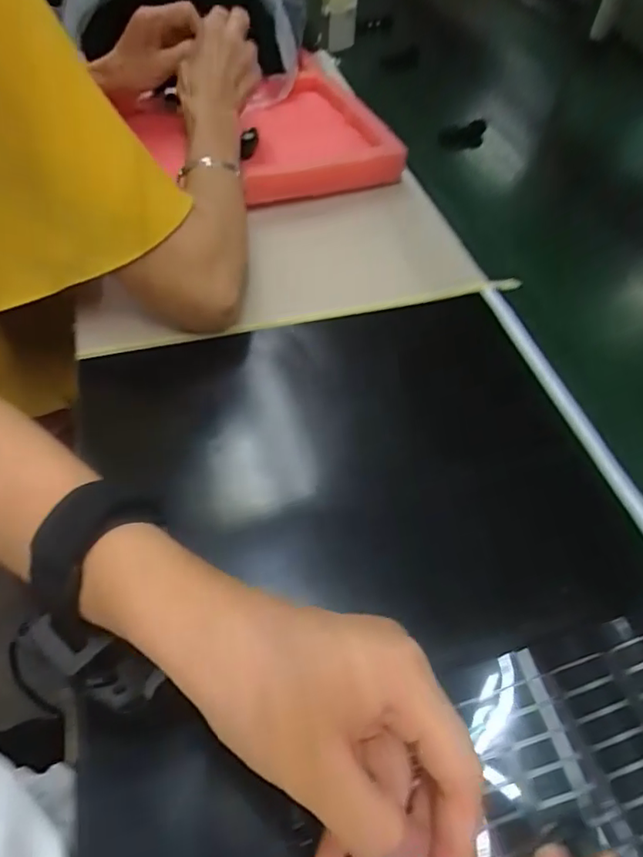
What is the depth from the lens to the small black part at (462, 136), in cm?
68.9
